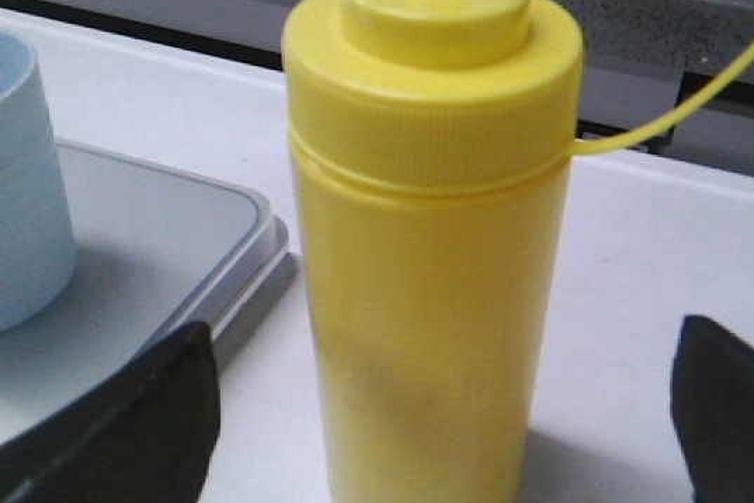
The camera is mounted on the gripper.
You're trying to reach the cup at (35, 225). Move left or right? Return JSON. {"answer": "left"}
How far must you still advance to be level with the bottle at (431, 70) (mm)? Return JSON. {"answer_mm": 25}
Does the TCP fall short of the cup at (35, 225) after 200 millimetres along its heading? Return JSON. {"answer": false}
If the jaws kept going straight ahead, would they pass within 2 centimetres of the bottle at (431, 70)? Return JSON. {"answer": false}
